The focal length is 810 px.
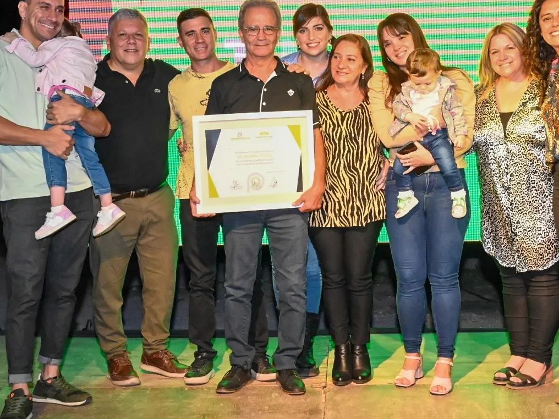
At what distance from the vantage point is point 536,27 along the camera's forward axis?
3.76 meters

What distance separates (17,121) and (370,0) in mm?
2512

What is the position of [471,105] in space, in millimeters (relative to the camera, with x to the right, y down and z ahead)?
(918, -498, 3837)

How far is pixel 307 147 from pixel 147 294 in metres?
1.22

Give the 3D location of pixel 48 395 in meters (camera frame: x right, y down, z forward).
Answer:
(-1.09, 0.88, 3.88)

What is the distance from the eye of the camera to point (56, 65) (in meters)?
3.65

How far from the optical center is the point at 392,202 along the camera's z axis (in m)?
3.90

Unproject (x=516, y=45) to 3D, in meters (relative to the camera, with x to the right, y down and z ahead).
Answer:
(1.13, -0.78, 3.82)

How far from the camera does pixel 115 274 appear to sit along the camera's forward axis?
4200 millimetres

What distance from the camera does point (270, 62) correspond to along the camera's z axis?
389cm

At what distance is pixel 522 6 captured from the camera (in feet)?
16.7

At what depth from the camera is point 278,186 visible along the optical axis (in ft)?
12.7

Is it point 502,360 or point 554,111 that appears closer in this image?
point 554,111

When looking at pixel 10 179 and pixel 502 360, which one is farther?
pixel 502 360

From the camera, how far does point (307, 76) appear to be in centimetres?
392

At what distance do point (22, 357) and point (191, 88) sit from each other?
1529 mm

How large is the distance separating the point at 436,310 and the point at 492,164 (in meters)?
0.76

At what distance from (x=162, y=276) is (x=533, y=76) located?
2132 millimetres

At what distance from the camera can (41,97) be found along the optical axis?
12.1ft

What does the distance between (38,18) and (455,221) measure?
2.12 m
